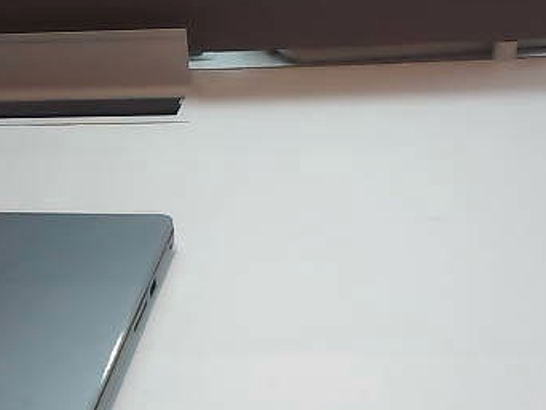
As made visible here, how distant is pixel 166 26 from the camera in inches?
29.05

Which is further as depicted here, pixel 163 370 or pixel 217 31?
pixel 217 31

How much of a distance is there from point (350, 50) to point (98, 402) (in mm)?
544

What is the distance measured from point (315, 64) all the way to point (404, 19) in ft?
0.338

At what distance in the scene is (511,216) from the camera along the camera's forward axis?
0.467 metres

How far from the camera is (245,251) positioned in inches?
17.42

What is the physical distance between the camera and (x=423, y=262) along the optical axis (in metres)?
0.422

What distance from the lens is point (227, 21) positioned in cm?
73.4

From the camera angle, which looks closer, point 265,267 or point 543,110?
point 265,267

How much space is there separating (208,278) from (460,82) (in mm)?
392

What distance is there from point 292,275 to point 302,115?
0.258 metres

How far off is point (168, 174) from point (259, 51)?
0.840 feet

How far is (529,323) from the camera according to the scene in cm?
36.7

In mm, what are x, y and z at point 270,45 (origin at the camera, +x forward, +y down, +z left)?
(747, -160, 3)

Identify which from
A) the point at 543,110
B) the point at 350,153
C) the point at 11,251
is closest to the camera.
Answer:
the point at 11,251

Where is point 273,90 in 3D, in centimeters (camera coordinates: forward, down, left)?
(71.1, -11.1, -0.1)

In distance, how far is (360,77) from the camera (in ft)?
2.408

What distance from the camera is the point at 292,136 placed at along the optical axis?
0.604 meters

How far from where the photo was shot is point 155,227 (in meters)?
0.435

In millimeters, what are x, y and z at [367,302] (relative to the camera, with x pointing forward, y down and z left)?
(388, 52, -51)

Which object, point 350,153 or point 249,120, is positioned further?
point 249,120

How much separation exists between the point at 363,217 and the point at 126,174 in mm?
188

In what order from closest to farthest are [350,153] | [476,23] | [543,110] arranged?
[350,153] → [543,110] → [476,23]
